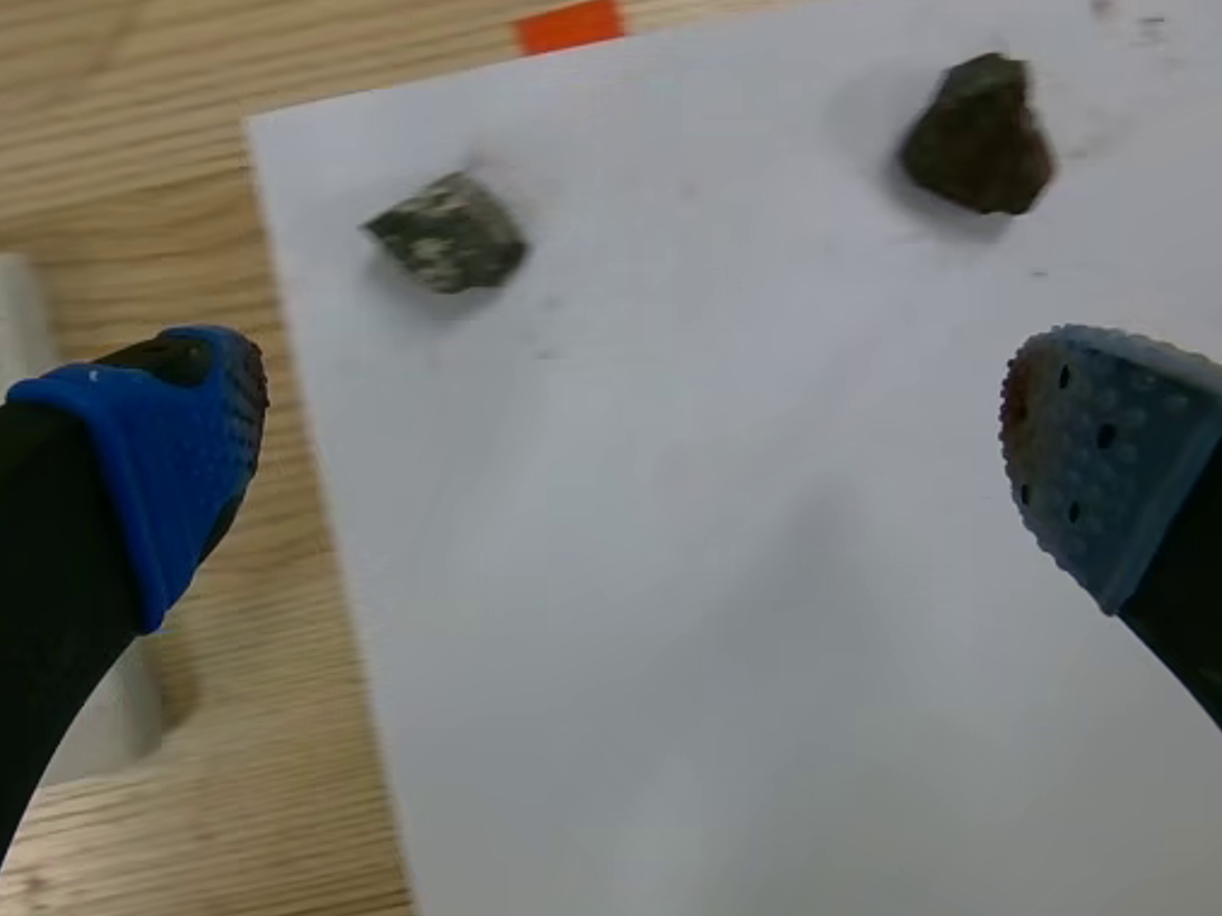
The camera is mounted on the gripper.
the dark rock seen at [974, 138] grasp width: 2.5 cm.
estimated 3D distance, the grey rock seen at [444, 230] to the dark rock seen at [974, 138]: 9.2 cm.
